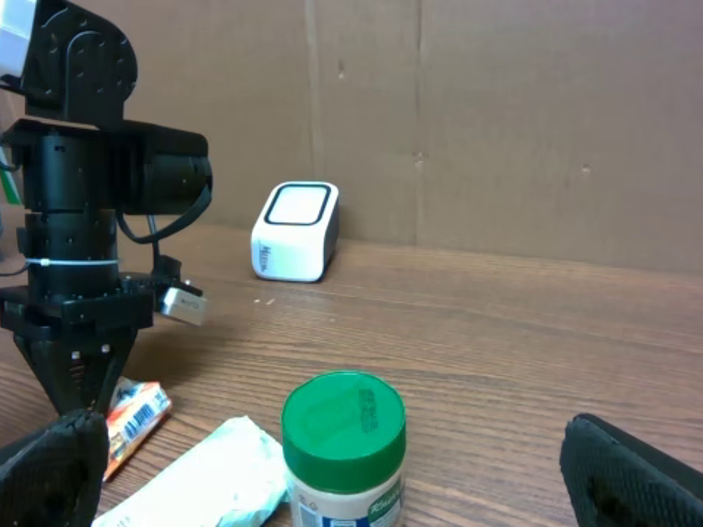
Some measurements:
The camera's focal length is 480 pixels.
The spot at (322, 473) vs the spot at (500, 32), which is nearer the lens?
the spot at (322, 473)
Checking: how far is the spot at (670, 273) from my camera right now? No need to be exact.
~56cm
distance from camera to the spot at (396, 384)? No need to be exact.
~39cm
